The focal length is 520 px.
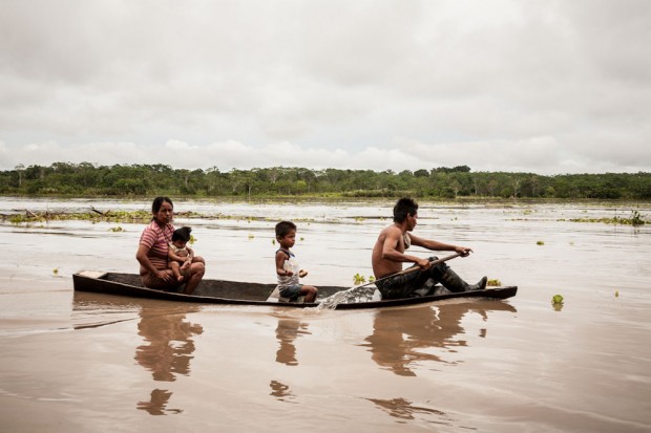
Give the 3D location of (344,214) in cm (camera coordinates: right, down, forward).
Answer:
(163, -18, 4378)

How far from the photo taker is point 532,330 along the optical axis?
6848mm

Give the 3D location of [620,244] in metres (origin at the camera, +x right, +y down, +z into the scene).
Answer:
(10.61, 1.02, 18.84)

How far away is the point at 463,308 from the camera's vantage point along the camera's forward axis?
8133 millimetres

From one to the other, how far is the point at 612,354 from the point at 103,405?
5145 millimetres

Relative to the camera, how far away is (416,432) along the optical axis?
12.2 ft

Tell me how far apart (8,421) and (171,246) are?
504 centimetres

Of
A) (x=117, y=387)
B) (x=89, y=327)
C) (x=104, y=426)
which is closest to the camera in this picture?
(x=104, y=426)

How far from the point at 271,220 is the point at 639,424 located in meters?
30.7

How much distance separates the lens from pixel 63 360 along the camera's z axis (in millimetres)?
5227

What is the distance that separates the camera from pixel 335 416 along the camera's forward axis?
3953 mm

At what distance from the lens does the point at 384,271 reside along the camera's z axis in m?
8.42

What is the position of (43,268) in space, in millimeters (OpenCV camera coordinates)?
(-6550, 1220, 12156)

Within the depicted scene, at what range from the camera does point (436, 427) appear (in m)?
3.80

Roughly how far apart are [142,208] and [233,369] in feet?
156

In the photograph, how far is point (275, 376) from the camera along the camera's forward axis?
485 centimetres

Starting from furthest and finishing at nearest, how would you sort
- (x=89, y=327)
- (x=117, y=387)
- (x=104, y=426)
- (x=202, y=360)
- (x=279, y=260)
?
1. (x=279, y=260)
2. (x=89, y=327)
3. (x=202, y=360)
4. (x=117, y=387)
5. (x=104, y=426)

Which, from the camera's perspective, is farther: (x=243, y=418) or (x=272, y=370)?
(x=272, y=370)

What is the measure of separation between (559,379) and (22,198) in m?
85.4

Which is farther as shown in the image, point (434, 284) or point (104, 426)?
point (434, 284)

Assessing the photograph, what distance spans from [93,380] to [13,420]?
36.0 inches

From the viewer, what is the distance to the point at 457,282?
27.5 feet

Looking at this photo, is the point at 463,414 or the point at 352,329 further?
the point at 352,329
